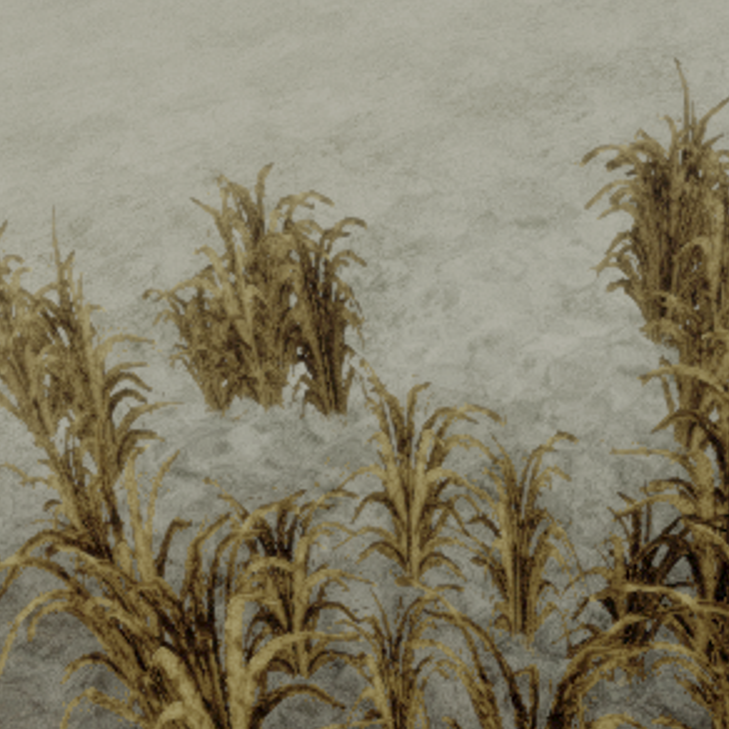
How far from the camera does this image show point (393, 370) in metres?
6.27

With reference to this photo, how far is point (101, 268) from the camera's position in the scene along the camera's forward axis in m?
7.63

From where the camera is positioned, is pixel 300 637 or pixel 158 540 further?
pixel 158 540

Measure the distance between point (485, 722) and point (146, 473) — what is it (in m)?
3.22

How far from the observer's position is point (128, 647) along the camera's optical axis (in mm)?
3657

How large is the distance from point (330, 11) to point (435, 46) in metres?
2.65

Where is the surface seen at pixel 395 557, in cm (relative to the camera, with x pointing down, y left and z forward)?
(103, -14, 474)

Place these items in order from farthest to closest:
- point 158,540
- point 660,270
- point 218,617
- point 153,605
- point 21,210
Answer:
point 21,210 > point 660,270 > point 158,540 > point 218,617 > point 153,605

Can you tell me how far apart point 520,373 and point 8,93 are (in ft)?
31.2

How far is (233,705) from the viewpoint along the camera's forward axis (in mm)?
3311

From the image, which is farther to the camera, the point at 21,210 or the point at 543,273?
the point at 21,210

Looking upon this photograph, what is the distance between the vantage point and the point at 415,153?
881 cm

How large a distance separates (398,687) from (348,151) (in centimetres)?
652

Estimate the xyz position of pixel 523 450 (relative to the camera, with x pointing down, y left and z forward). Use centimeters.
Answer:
(52, -101, 563)

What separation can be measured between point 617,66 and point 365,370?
20.2 feet

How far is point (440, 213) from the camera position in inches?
310

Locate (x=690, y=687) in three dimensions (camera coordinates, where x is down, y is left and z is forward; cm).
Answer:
(130, -132, 383)

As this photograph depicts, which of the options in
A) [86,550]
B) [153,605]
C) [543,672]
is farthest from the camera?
[543,672]

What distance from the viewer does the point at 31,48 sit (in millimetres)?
12930

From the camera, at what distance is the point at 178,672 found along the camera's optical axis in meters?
3.05

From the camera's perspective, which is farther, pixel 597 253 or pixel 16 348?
pixel 597 253

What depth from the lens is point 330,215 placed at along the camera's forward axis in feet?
26.3

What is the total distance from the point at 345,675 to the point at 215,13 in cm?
1205
